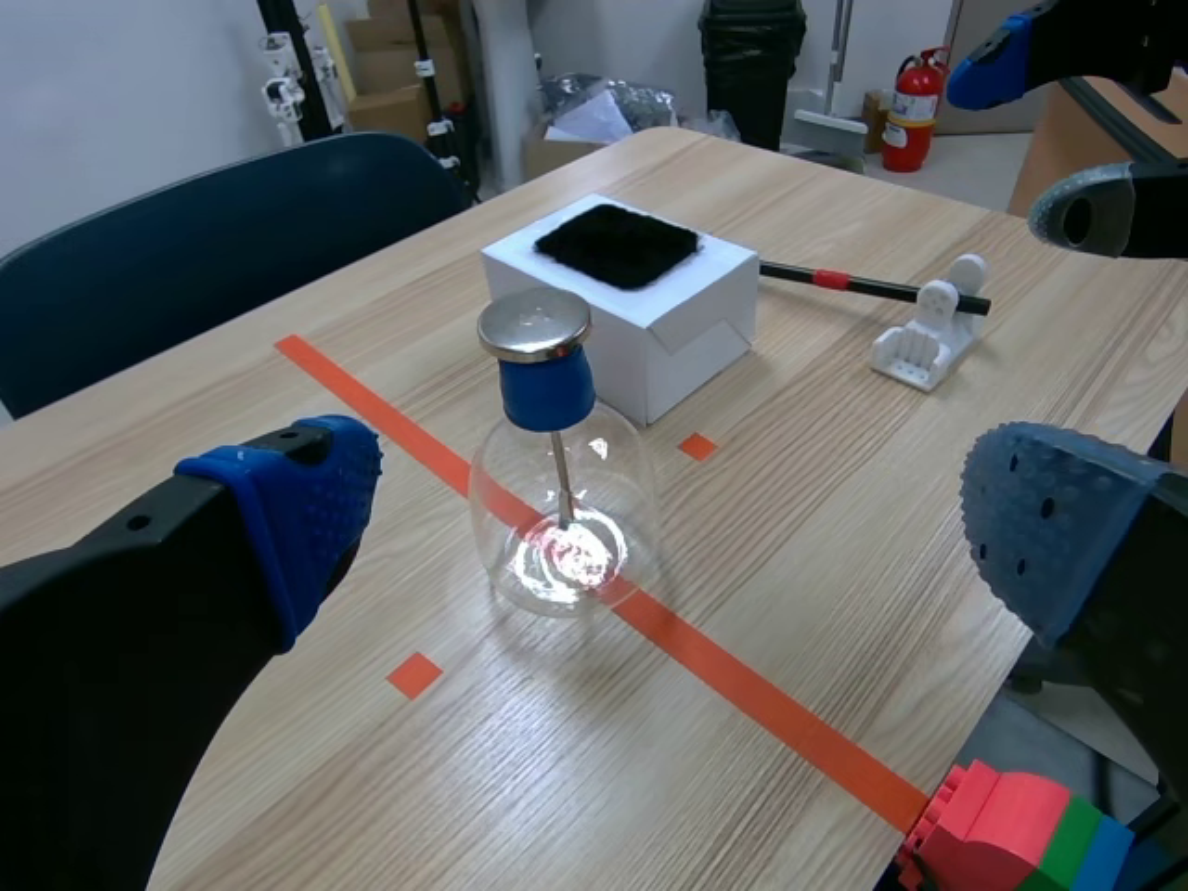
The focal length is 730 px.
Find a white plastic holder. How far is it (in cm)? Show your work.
Pixel: (917, 353)
Opposite edges: (894, 378), (986, 271)
Apparent size = √((986 − 894)² + (378 − 271)²) = 141 px
Real size ≈ 9.7 cm
Distance = focal length × real size / apparent size = 730 × 9.7 / 141 = 50.2 cm
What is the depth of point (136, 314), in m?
0.606
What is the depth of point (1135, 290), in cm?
56.0
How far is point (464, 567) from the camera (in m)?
0.402
